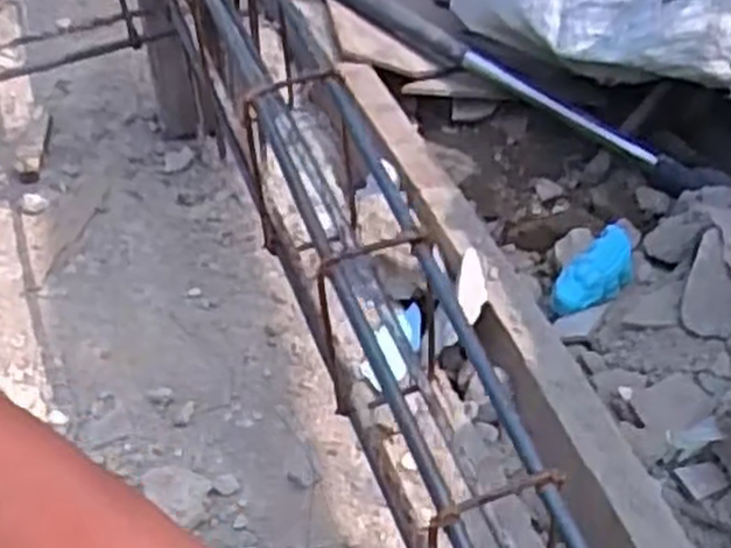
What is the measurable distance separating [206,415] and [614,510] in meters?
0.380

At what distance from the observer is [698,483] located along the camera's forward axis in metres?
0.813

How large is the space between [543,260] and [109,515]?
0.842 metres

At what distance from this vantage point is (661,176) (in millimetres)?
1216

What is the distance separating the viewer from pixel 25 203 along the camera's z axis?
106.2 cm

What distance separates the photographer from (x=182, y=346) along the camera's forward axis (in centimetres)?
92.5

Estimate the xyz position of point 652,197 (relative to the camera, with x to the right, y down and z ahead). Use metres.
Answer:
(0.376, -0.097, 1.225)

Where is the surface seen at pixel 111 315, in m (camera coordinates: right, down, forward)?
(-0.258, 0.045, 0.966)

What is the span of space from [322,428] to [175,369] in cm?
15.8

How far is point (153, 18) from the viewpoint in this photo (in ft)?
3.138

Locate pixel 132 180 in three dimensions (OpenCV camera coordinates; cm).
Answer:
(-26.3, -10.2, 108.9)

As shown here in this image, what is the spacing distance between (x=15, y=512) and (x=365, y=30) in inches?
39.46

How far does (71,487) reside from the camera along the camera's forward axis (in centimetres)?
33.1

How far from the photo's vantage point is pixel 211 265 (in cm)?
101.2

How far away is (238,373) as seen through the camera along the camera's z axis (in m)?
0.902

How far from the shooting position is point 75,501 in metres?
0.330

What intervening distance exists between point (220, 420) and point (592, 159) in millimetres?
668
